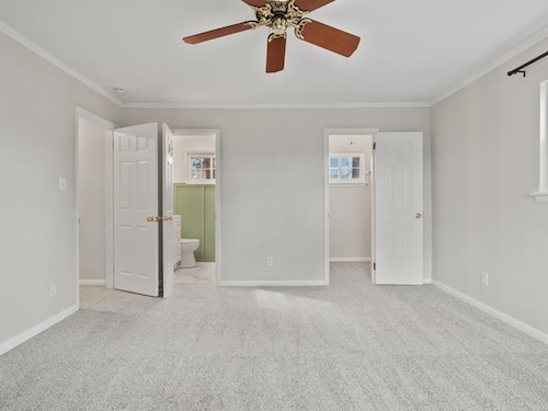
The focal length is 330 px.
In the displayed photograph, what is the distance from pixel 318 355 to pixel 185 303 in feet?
5.78

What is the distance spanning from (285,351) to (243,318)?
30.7 inches

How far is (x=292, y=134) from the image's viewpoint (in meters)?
4.39

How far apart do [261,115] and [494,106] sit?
259 centimetres

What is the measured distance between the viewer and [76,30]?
8.01 ft

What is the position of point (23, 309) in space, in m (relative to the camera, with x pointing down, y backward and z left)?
(0.82, -2.63, 1.99)

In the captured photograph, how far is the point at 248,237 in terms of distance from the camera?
439cm

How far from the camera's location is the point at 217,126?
4.36 m

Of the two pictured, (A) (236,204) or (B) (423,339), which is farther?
(A) (236,204)

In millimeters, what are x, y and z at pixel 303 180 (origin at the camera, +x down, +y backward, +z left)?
(-338, -4400, -384)

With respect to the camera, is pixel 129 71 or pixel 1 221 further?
pixel 129 71

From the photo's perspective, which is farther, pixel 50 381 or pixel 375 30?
pixel 375 30

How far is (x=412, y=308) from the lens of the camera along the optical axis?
342cm

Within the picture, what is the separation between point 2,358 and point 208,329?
1451mm

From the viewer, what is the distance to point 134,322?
3.03 meters

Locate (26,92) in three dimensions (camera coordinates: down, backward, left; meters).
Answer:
(-0.91, -2.63, 1.99)

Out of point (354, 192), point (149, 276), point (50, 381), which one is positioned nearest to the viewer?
point (50, 381)

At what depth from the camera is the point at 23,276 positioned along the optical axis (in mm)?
2636

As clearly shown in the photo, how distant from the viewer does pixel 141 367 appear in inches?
87.5

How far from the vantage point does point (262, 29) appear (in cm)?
244

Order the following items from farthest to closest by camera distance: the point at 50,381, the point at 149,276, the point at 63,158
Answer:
the point at 149,276, the point at 63,158, the point at 50,381

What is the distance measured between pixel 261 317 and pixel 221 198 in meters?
1.74

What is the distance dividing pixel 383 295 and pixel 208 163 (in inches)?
145
